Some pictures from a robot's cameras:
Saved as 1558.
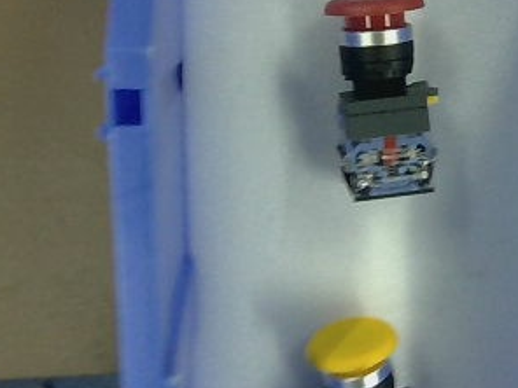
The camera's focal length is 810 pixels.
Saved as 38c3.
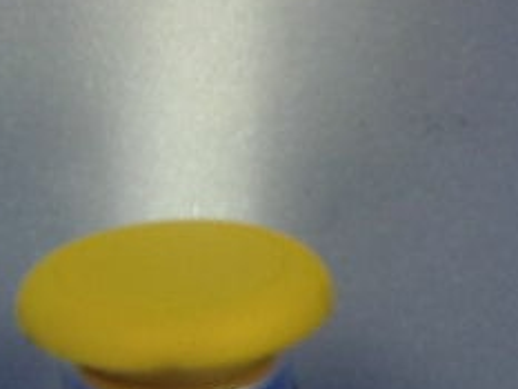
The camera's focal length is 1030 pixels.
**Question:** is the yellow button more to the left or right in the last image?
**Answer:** Left

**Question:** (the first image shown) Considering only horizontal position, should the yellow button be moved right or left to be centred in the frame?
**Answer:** Left

